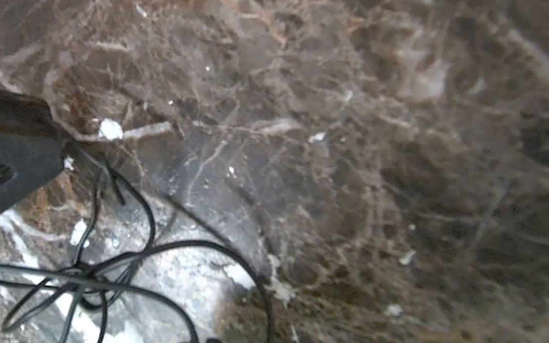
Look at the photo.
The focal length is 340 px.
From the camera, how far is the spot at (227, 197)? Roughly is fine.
104mm
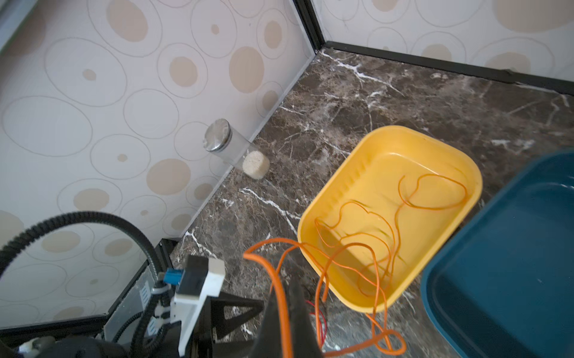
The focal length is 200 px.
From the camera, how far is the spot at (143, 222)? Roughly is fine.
548mm
